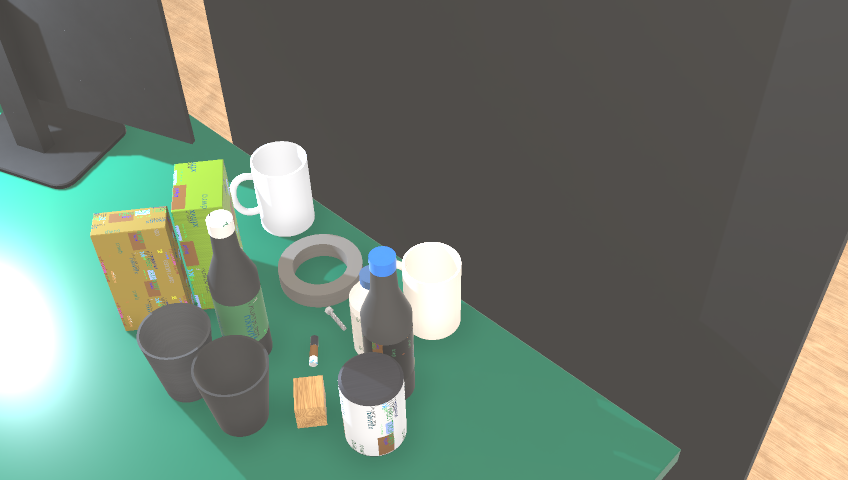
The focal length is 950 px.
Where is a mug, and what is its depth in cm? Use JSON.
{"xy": [432, 298], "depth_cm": 118.2}
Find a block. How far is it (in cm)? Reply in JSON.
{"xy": [309, 401], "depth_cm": 112.9}
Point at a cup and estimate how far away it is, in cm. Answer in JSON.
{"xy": [234, 375], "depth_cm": 115.8}
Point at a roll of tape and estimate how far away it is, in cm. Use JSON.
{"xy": [317, 249], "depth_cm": 134.0}
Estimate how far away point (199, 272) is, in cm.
123.2
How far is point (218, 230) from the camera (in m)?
1.07
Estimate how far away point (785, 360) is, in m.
1.37
